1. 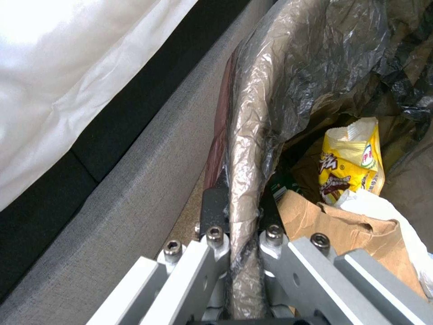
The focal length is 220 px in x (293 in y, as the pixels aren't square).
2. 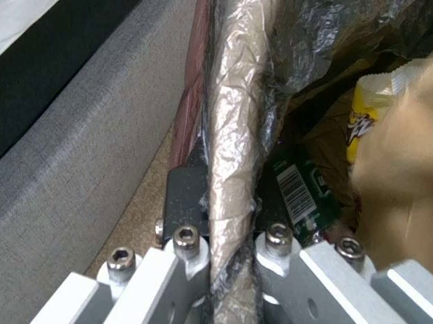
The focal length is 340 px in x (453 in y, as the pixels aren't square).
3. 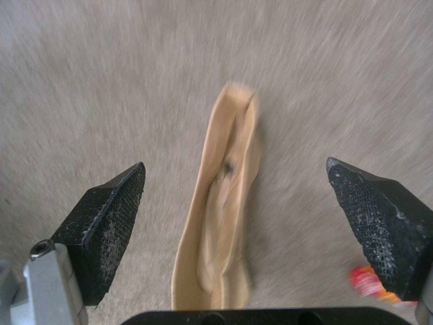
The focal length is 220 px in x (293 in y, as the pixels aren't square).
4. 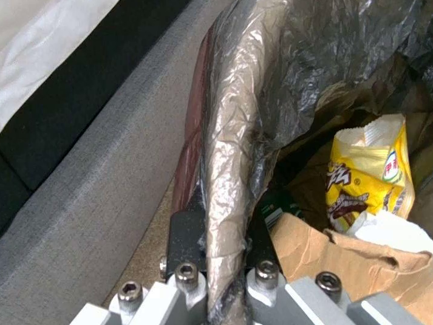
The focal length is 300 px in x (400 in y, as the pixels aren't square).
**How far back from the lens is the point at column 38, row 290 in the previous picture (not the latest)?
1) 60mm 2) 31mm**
1

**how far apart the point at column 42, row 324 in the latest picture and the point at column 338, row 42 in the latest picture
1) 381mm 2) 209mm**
1

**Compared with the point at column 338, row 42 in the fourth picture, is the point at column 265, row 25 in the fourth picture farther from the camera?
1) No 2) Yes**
1

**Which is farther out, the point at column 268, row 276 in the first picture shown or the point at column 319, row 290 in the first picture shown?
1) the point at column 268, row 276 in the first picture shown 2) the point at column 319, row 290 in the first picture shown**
1

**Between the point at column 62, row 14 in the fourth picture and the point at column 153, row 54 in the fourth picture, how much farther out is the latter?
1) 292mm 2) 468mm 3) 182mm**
3

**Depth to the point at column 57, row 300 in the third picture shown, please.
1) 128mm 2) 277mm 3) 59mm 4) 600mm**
3

